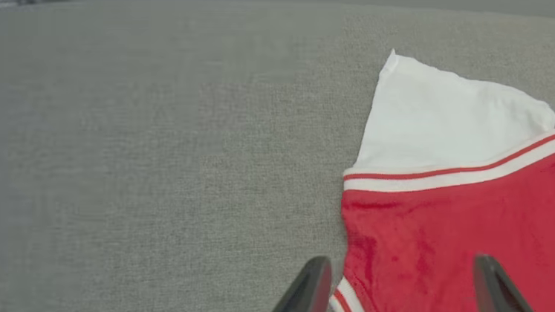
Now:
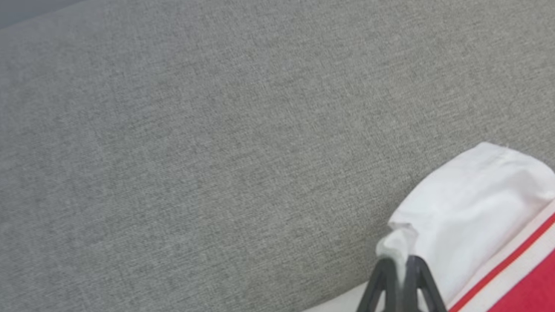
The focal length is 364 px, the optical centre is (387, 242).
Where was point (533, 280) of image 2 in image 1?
[522, 176]
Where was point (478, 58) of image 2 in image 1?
[514, 68]
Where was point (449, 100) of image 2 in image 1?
[490, 81]
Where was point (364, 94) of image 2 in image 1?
[439, 65]
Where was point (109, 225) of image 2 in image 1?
[276, 79]
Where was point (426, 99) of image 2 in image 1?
[476, 77]
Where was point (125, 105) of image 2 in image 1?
[304, 36]
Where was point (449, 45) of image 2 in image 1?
[497, 59]
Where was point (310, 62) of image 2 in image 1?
[411, 45]
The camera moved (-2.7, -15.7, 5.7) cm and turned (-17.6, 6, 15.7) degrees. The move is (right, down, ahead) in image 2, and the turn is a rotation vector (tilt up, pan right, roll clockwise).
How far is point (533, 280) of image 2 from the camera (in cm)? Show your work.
Same point in image 1: (522, 176)
Lens distortion: small
Without the rotation = (522, 176) rotated by (17.6, -6, -15.7) degrees = (453, 21)
Disparity in y = 21 - 280 = -259 px
Pixels from centre = 21 - 242 = -221 px
Depth = (focal length · move down - pixels from centre · move ahead) / disparity = (364 · (-15.7) - (-221) · 5.7) / (-259) = (-5714.8 - (-1259.7)) / (-259) = -4455.1 / (-259) = 17.2 cm
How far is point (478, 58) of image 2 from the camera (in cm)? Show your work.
Same point in image 1: (514, 68)
Lens distortion: small
Without the rotation = (514, 68) rotated by (17.6, -6, -15.7) degrees = (419, -122)
Disparity in y = -122 - 58 = -180 px
Pixels from centre = -122 - 242 = -364 px
Depth = (focal length · move down - pixels from centre · move ahead) / disparity = (364 · (-15.7) - (-364) · 5.7) / (-180) = (-5714.8 - (-2074.8)) / (-180) = -3640 / (-180) = 20.2 cm
